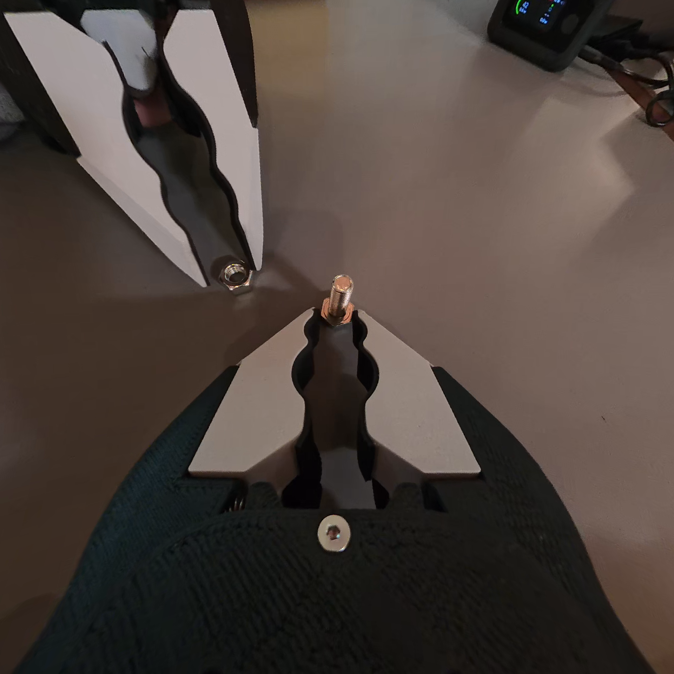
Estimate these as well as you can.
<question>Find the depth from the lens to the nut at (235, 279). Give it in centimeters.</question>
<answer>15.7 cm.</answer>
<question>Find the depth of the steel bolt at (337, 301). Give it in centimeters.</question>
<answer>13.0 cm.</answer>
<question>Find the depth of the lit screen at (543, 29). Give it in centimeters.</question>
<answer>21.9 cm.</answer>
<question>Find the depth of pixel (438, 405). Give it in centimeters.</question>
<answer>8.0 cm.</answer>
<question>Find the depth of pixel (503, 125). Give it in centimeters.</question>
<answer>21.4 cm.</answer>
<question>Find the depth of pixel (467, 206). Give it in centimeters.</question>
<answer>18.8 cm.</answer>
